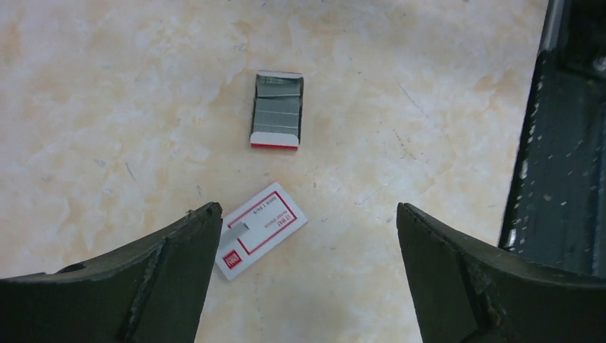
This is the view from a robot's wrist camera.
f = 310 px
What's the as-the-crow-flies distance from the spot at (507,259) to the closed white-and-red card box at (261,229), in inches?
6.7
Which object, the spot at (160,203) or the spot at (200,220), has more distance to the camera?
spot at (160,203)
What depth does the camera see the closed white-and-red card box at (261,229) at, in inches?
9.0
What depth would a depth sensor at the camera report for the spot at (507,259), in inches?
3.3
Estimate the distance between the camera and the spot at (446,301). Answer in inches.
3.8
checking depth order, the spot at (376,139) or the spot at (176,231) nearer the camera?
spot at (176,231)
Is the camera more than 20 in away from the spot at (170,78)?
no
